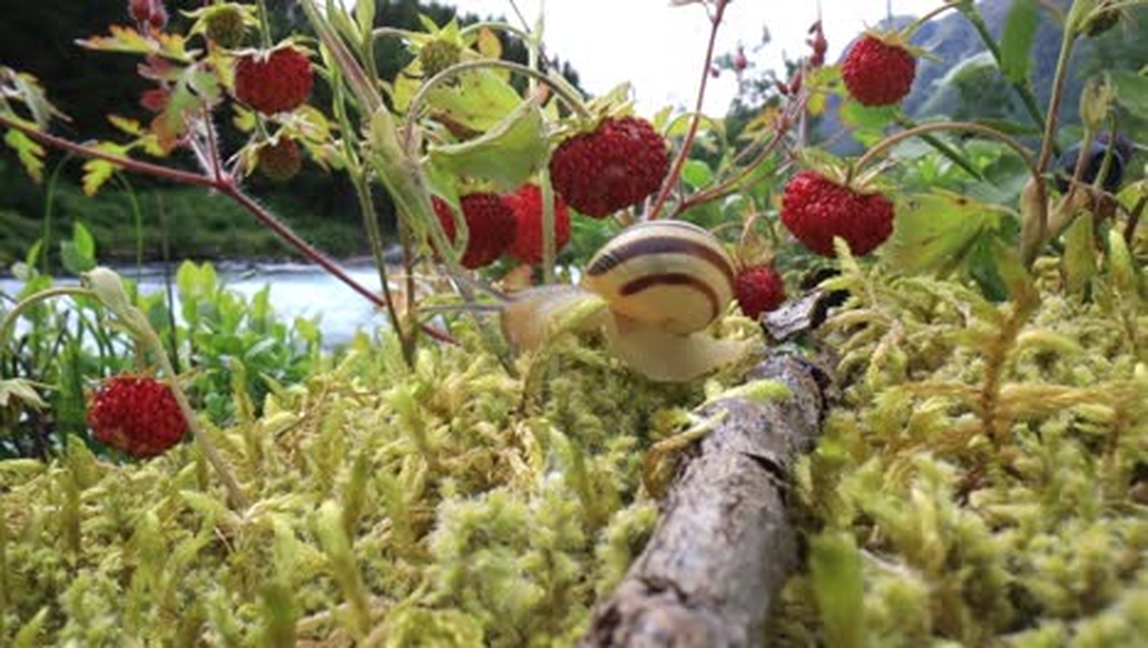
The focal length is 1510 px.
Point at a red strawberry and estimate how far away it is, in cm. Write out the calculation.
Position in the image: (609, 165)
Endpoints: (555, 187), (663, 146)
Size in pixels = √((663 − 555)² + (187 − 146)²) = 116 px
Actual size ≈ 1.7 cm
Depth = focal length × actual size ÷ size in pixels = 1510 × 1.7 ÷ 116 = 22.1 cm
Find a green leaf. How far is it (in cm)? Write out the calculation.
Position in the image: (501, 150)
Endpoints: (440, 168), (545, 133)
Size in pixels = √((545 − 440)² + (168 − 133)²) = 111 px
Actual size ≈ 1.5 cm
Depth = focal length × actual size ÷ size in pixels = 1510 × 1.5 ÷ 111 = 20.4 cm
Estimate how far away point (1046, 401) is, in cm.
17.5
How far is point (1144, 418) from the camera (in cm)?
17.0
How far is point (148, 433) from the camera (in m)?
0.220
